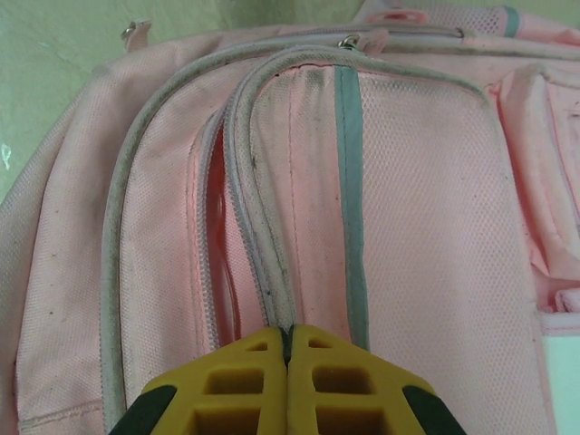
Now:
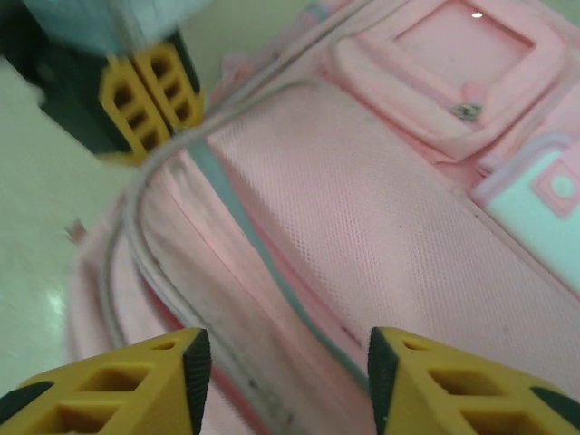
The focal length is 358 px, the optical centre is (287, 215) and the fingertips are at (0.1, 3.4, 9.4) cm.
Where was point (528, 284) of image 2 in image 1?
out of view
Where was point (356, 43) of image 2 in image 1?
[544, 90]
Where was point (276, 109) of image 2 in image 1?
[438, 97]
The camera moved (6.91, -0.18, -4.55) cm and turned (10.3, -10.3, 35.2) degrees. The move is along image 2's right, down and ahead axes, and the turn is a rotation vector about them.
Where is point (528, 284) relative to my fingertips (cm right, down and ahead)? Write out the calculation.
In image 1: out of view, so can't triangulate
Depth: about 17.0 cm
Right of the camera: about 11.6 cm
Down from the camera: about 3.3 cm
Offset = (right, down, depth) - fingertips = (11.6, 3.3, 17.0) - (0.1, 3.4, 9.4) = (11.5, -0.1, 7.6) cm
Between the fingers? no
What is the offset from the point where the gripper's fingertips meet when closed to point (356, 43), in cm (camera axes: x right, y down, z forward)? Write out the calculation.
In image 1: (544, 90)
Lens distortion: small
Corrected for the turn = (544, 90) rotated by (-10.3, 10.3, -35.2) degrees = (511, -3)
Disparity in x = 511 - 356 = 155 px
Pixels from centre = 511 - 287 = 224 px
Depth = (focal length * move right - pixels from centre * move ahead) / disparity = (358 * 6.91 - 224 * (-4.55)) / 155 = (2473.78 - (-1019.2)) / 155 = 3492.98 / 155 = 22.5 cm
Right of the camera = (x - centre x) * depth / focal length = (356 - 287) * 22.5 / 358 = 4.3 cm
Down from the camera = (y - centre y) * depth / focal length = (43 - 215) * 22.5 / 358 = -10.8 cm
Offset = (right, down, depth) - fingertips = (4.3, -10.8, 22.5) - (0.1, 3.4, 9.4) = (4.2, -14.2, 13.1) cm
Between the fingers? no
